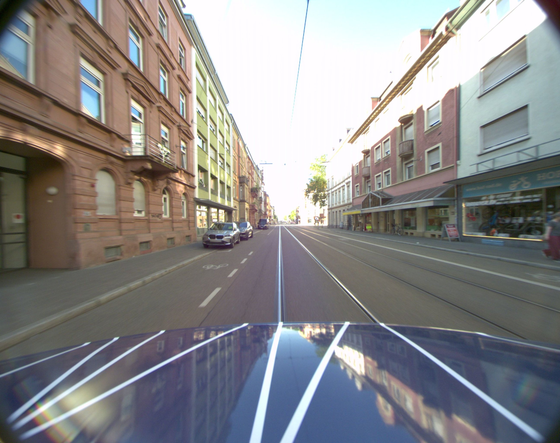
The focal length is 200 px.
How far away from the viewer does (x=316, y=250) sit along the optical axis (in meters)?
11.2

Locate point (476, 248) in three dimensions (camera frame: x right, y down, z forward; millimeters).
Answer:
(10071, 1285, 10121)

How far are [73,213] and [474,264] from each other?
14.3 m

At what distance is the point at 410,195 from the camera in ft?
54.7

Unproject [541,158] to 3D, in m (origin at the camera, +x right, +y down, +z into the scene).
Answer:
(11.01, -2.77, 8.30)

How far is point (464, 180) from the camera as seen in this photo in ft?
35.5

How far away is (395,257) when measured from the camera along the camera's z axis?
8.72 m

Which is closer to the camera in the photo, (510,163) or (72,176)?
(72,176)

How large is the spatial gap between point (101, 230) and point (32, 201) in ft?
6.48

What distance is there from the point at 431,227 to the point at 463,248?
17.4 feet

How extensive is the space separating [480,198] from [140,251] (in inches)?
716

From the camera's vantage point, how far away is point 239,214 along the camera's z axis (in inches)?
1264

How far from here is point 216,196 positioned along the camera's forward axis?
20928mm

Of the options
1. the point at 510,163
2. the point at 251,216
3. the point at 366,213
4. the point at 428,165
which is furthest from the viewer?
the point at 251,216

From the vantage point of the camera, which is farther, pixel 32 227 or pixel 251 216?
pixel 251 216

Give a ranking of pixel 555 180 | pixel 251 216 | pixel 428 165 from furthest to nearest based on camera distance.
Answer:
pixel 251 216 → pixel 428 165 → pixel 555 180

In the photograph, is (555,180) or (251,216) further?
(251,216)

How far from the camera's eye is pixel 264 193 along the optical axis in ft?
253

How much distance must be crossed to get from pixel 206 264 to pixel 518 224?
49.9ft

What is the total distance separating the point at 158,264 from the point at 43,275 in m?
3.09

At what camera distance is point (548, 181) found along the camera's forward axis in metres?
8.16

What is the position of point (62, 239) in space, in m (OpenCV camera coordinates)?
(-7.24, 0.53, 6.53)

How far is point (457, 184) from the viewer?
11.7 meters
